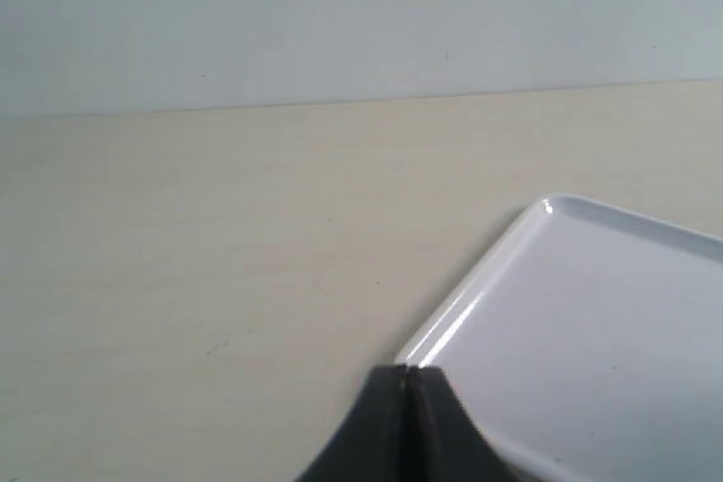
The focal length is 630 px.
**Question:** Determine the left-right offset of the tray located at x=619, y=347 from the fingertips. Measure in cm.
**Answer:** right: 12.9 centimetres

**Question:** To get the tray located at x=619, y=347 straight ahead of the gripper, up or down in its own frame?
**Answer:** down

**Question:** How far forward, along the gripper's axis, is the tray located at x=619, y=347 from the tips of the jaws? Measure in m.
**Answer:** about 0.238 metres

